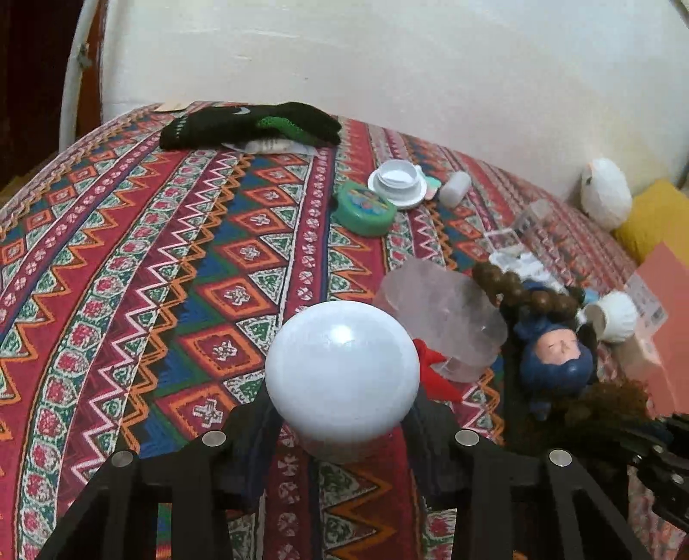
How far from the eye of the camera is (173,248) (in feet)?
0.657

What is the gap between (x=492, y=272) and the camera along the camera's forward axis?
230 millimetres

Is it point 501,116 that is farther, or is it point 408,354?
point 501,116

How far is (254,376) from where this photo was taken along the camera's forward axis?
0.157 metres

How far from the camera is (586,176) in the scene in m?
0.592

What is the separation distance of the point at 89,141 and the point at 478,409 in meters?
0.493

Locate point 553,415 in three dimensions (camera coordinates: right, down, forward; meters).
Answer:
(0.134, 0.080, 0.162)

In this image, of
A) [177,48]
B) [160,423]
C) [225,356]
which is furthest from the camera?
[177,48]

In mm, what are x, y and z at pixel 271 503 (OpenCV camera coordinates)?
(-32, 93, 117)

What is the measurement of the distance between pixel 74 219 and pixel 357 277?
23.9 centimetres

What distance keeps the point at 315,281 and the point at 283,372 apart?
0.140 meters

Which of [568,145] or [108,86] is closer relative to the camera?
[108,86]

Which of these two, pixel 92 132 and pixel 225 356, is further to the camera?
pixel 92 132

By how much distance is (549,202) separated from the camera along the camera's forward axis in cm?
52.5

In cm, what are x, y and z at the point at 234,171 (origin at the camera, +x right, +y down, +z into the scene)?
(-10.3, -11.3, 28.1)

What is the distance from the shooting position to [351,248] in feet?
0.817

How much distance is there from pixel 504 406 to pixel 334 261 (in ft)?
0.514

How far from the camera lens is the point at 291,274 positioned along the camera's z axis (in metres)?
0.212

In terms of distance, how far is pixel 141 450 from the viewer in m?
0.113

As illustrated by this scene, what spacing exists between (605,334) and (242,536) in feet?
1.169

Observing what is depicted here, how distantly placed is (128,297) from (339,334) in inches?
5.99

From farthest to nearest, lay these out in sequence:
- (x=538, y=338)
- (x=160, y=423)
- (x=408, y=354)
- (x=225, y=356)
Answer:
(x=538, y=338) → (x=225, y=356) → (x=160, y=423) → (x=408, y=354)

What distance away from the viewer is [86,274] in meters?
0.164
